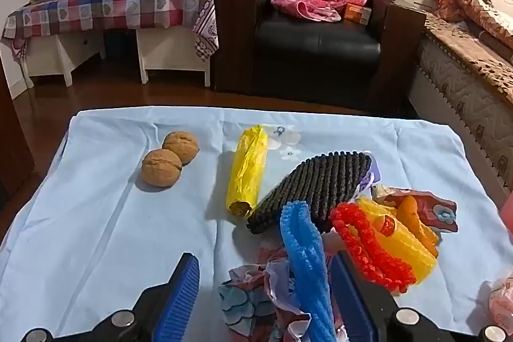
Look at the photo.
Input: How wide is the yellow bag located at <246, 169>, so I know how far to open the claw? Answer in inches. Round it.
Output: 1 inch wide.
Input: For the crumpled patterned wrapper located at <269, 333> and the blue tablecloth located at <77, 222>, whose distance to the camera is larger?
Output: That would be the blue tablecloth.
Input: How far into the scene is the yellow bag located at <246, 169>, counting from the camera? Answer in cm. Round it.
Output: That's 27 centimetres.
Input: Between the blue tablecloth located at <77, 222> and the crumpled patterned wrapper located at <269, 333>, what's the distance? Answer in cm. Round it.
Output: Best guess: 20 centimetres.
